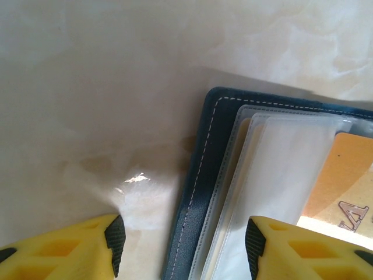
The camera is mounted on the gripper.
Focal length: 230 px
Do you need to move left to be aligned with the card @ column 343, row 175?
a: No b: Yes
a
What's the camera's distance to the card @ column 343, row 175?
a: 11 cm b: 6 cm
a
